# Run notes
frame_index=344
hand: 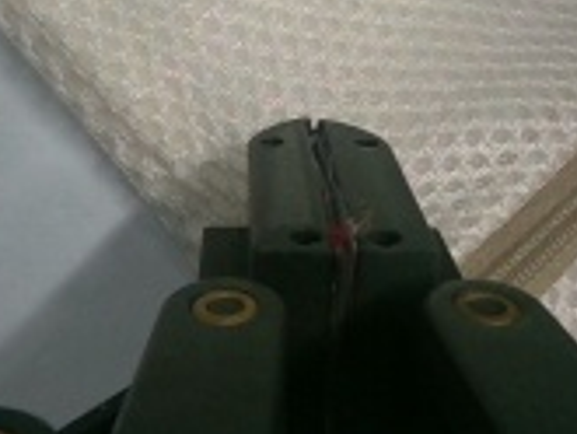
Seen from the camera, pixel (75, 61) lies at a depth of 108 mm.
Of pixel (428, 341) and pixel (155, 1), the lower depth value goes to pixel (428, 341).
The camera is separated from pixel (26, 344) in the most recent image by 100 mm.
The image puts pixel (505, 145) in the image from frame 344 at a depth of 123 mm.
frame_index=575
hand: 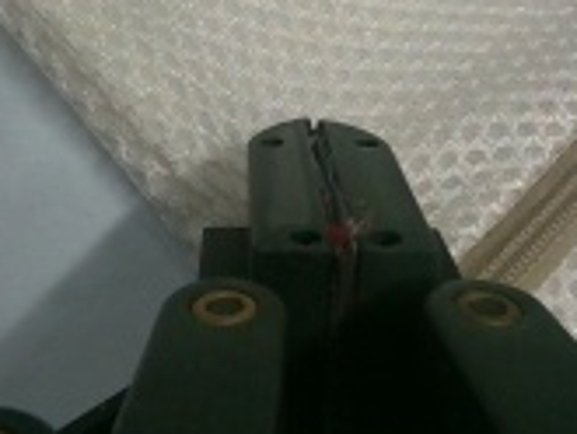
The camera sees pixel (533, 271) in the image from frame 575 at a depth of 105 mm.
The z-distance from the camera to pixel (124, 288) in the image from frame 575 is 105 mm.
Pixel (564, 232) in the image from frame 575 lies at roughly 110 mm from the camera.
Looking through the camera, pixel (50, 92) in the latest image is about 109 mm away.
